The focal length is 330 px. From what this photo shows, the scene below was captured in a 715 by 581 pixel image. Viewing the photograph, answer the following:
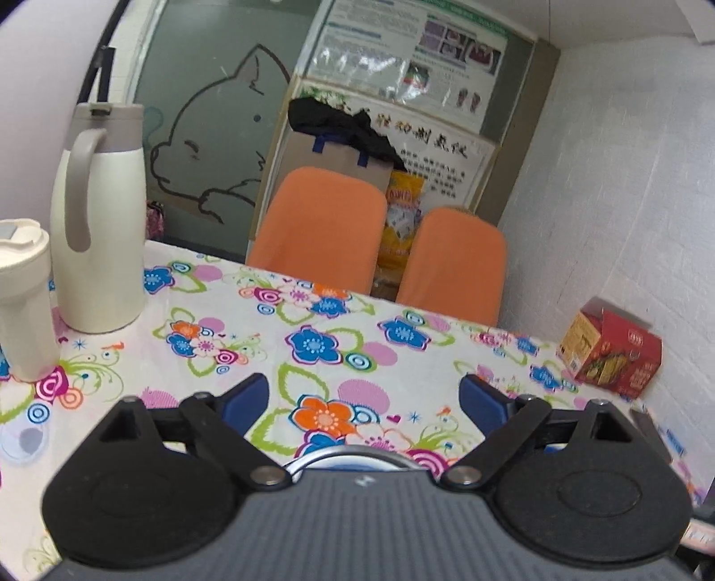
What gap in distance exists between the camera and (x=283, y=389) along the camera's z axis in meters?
0.356

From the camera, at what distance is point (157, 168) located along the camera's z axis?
1.329 meters

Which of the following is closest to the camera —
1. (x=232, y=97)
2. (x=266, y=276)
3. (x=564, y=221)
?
(x=266, y=276)

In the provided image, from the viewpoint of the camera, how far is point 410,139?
1.344m

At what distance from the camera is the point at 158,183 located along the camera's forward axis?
136.4cm

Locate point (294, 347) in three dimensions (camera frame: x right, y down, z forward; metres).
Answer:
(-0.099, 0.066, 0.428)

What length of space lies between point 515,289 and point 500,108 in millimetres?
835

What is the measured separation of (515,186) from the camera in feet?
4.682

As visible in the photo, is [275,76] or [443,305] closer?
[443,305]

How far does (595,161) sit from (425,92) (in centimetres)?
76.9

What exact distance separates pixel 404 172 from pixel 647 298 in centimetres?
108.0

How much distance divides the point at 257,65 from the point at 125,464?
161.0 centimetres

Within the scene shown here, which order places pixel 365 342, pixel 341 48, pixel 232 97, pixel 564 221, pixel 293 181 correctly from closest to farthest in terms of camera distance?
pixel 365 342
pixel 293 181
pixel 564 221
pixel 341 48
pixel 232 97

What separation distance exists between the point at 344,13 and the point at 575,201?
122.5 cm

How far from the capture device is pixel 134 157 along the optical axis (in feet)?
0.877

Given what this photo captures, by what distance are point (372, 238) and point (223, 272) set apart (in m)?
0.542

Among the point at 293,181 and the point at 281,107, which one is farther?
the point at 281,107

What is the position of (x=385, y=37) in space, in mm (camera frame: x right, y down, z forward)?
(70, -1123, 1114)

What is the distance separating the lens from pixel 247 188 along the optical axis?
144.1 centimetres

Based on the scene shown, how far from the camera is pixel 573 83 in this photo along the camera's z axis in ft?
3.338

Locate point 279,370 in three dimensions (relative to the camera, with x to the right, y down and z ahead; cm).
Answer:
(-10.7, 8.7, 38.2)

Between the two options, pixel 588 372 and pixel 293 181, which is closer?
pixel 588 372

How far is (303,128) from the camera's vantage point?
1128 mm
